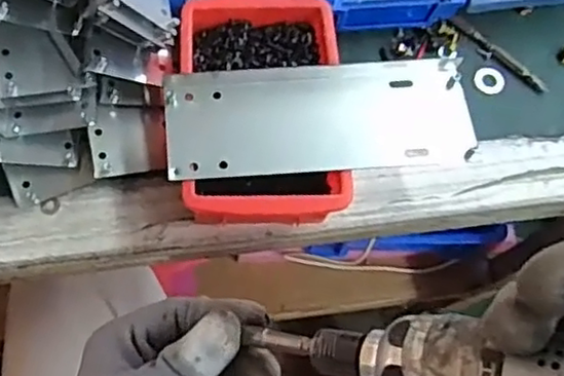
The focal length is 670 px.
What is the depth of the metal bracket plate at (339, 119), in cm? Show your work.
Endpoints: (164, 127), (468, 108)
True span ≈ 18.2 cm
Span in pixels = sqrt((468 - 164)^2 + (127 - 108)^2) = 305 px
Depth = focal length * true span / span in pixels = 670 * 18.2 / 305 = 40.0 cm
